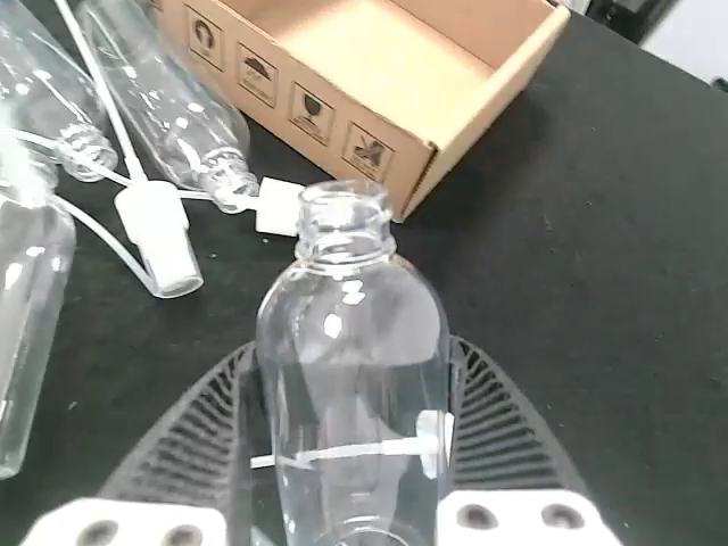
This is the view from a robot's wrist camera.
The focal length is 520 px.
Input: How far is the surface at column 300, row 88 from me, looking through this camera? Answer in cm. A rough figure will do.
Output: roughly 22 centimeters
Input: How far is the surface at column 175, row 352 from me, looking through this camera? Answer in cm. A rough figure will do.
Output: roughly 19 centimeters
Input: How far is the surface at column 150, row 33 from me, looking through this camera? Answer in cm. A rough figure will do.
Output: roughly 24 centimeters
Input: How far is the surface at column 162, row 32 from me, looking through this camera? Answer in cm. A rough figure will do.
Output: roughly 24 centimeters
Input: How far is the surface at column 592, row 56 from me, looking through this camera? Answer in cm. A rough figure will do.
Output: roughly 34 centimeters
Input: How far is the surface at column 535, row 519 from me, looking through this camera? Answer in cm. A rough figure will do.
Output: roughly 8 centimeters
